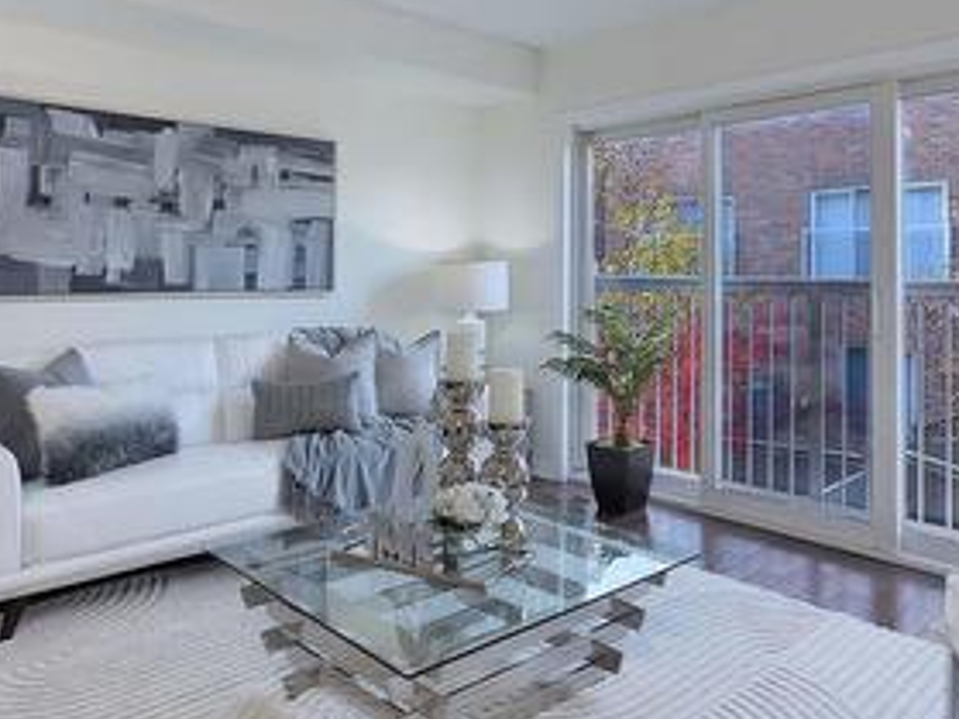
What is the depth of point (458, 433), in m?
2.54
